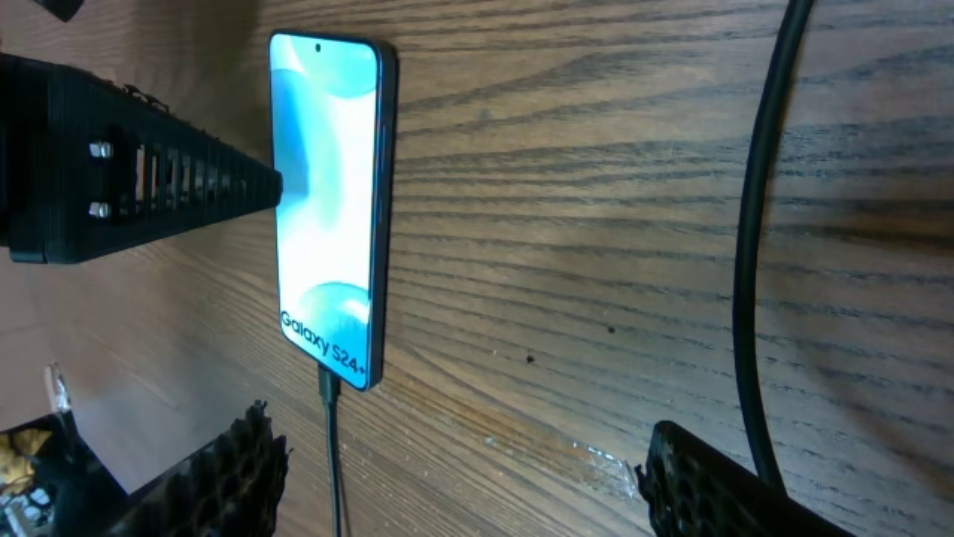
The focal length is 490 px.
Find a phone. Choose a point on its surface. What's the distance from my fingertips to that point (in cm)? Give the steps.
Where the fingertips would meet: at (471, 444), depth: about 9.5 cm
Phone: at (333, 72), depth: about 19.2 cm
Forward = object depth - fingertip depth = 19.2 - 9.5 = 9.7 cm
Right of the fingertips: about -5.5 cm
Down from the fingertips: about -11.2 cm
Total distance = sqrt(forward^2 + right^2 + down^2) = sqrt(9.7^2 + (-5.5)^2 + (-11.2)^2) = 15.8 cm
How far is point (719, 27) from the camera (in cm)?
11.8
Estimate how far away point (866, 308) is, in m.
0.114
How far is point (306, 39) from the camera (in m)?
0.197
